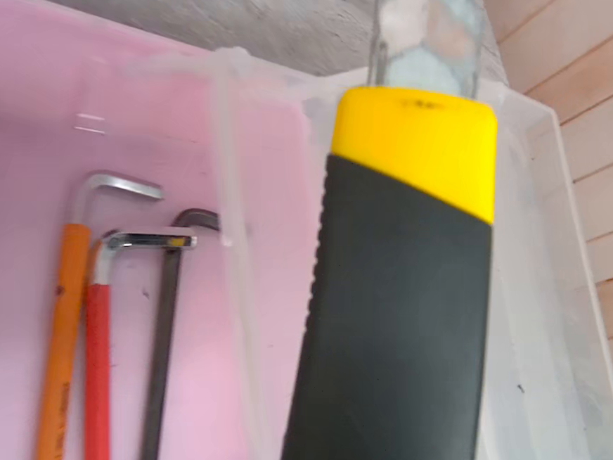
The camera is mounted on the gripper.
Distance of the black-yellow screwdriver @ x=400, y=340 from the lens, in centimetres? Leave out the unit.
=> 7.8
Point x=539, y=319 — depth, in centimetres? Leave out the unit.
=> 25.5
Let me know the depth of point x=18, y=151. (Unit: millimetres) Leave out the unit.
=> 251
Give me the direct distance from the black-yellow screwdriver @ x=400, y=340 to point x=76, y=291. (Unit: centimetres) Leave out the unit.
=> 19.6
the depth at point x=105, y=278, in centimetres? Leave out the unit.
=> 24.5
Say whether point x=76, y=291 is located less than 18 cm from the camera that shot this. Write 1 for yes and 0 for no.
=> 0
